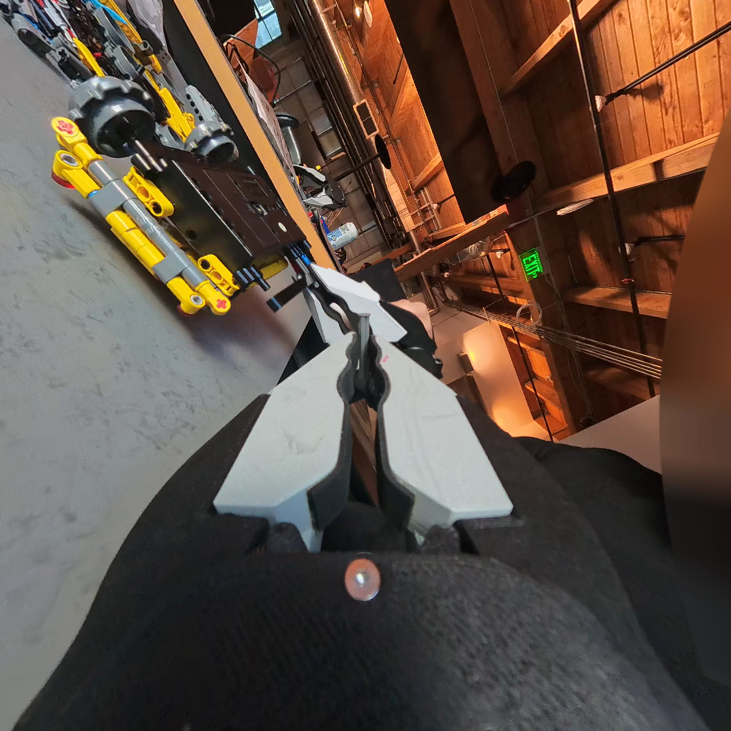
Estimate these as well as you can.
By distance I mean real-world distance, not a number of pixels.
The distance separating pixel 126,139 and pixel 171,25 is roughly 26 inches.
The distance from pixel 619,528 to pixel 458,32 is 185 inches.
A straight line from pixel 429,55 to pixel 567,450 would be 181 inches long.
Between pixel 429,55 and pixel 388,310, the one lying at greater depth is pixel 429,55.
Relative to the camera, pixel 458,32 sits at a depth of 126 inches.
